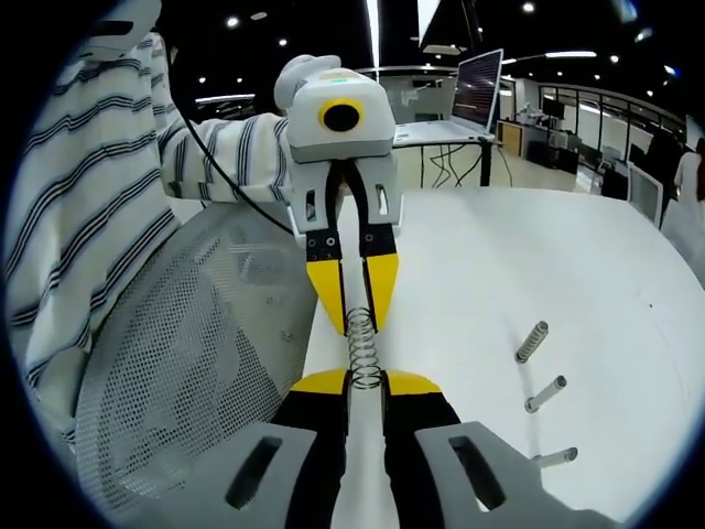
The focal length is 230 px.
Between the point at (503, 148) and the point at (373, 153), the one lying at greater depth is the point at (503, 148).
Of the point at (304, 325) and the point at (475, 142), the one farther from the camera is the point at (475, 142).
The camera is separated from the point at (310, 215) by 15.7 centimeters.
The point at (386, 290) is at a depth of 14.3 centimeters.
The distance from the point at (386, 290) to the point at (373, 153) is 10.3 centimeters.
